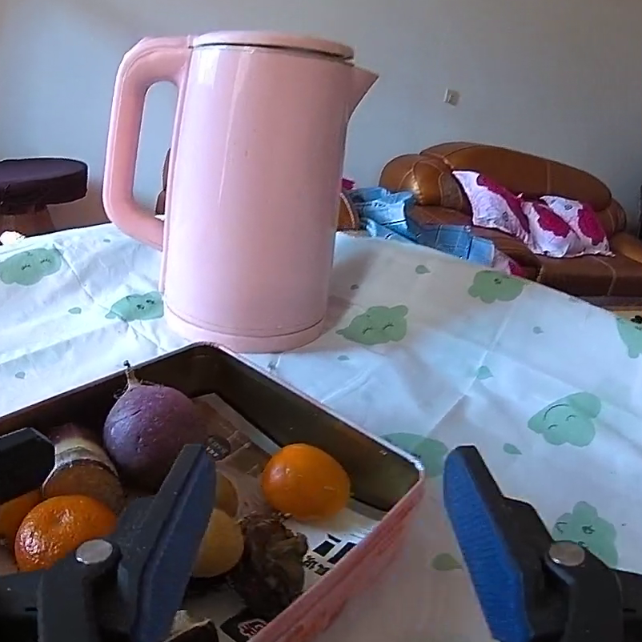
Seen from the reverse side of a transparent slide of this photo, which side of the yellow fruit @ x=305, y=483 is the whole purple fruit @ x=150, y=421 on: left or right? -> right
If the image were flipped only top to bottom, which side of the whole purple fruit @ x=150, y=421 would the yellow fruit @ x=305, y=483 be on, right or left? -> right
